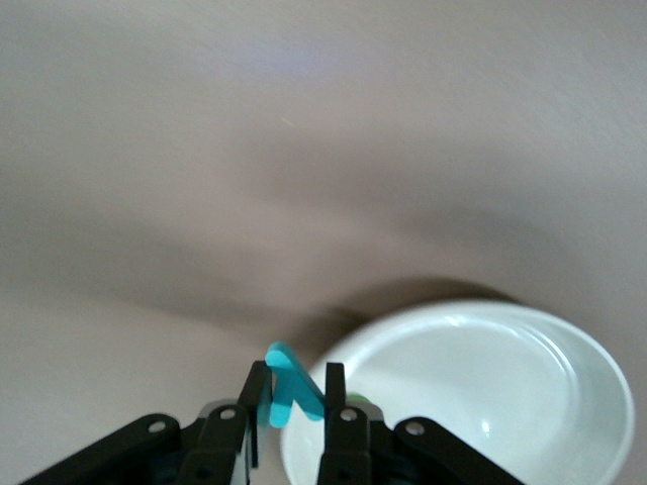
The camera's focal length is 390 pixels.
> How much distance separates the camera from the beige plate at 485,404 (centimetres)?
About 24.0 centimetres.
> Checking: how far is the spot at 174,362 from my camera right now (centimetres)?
About 23.3 centimetres.
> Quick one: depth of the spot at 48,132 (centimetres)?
I'd say 18.2 centimetres.
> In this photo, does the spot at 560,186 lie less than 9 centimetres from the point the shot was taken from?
no
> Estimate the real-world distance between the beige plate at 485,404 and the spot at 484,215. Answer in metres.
Around 0.122 metres.
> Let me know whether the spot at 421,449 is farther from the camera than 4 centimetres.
yes
